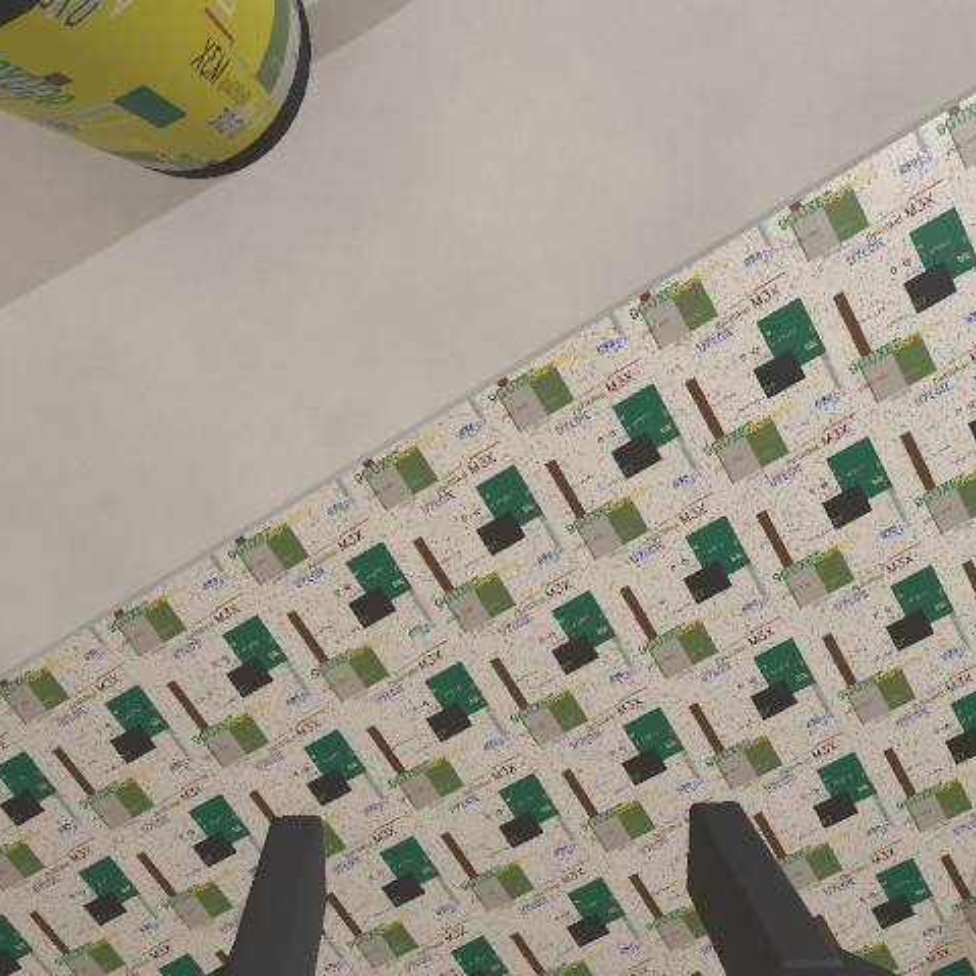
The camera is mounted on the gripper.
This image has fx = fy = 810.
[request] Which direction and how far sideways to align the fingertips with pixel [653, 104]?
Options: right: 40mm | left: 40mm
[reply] right: 40mm
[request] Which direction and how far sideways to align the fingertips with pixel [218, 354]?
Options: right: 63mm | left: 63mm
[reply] left: 63mm
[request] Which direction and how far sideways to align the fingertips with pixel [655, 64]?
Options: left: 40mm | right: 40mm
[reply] right: 40mm
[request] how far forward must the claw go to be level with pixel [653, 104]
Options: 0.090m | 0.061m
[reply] 0.090m
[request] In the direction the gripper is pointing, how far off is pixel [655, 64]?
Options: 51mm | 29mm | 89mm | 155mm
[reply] 89mm
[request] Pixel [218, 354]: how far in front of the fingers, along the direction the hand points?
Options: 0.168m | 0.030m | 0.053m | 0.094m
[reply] 0.094m
